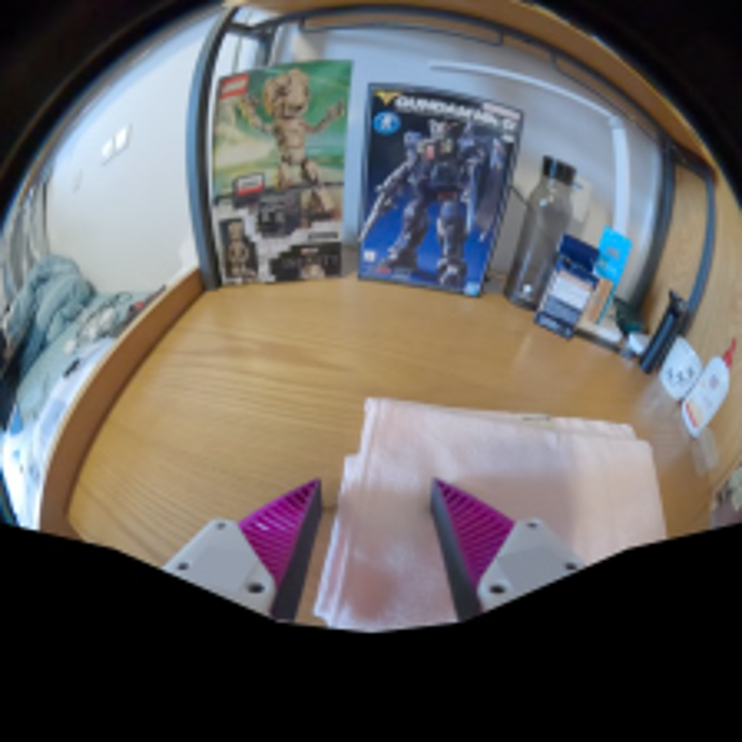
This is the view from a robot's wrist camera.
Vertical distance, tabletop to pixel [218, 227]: 10 centimeters
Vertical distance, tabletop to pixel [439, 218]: 12 centimeters
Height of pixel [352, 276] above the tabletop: 0 centimeters
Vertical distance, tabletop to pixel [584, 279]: 10 centimeters
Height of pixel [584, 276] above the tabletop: 10 centimeters
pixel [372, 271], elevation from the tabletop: 2 centimeters
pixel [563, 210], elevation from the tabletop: 18 centimeters
